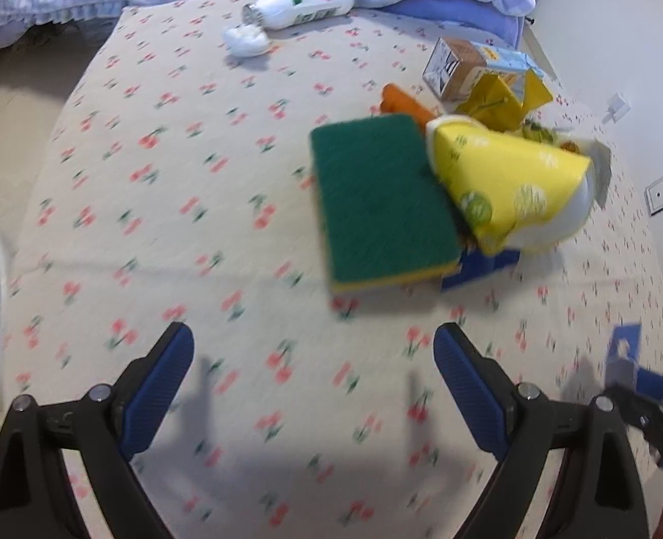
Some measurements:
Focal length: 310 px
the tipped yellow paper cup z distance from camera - 10.9 cm.
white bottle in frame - Yes.
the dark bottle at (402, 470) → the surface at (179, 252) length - Dark bottle not found.
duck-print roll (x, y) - Not in view.
